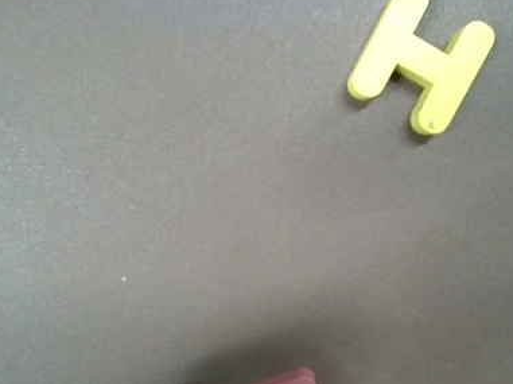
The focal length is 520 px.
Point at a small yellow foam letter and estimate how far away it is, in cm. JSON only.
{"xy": [445, 73], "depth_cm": 13.9}
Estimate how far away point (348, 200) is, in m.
0.15
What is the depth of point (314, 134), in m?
0.15
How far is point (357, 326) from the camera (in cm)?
15.6
